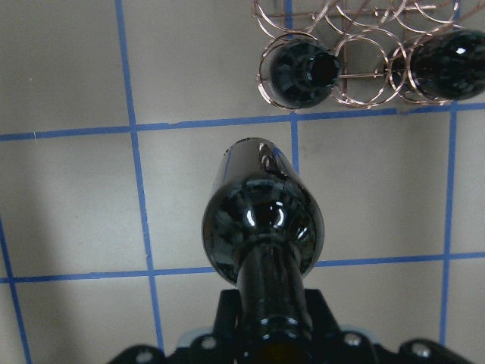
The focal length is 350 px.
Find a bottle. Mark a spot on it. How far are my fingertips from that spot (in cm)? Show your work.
Where the fingertips would meet: pixel (270, 311), depth ≈ 16.0 cm
Bottle: pixel (304, 68), depth ≈ 28.3 cm
Forward = object depth − fingertip depth = 28.3 − 16.0 = 12.3 cm
Right of the fingertips ≈ 3.5 cm
Down from the fingertips ≈ -15.0 cm
Straight-line distance = √(forward² + right² + down²) = √(12.3² + 3.5² + (-15.0)²) = 19.7 cm
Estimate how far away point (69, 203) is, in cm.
55.9
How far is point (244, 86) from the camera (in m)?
0.517
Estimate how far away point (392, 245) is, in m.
0.562
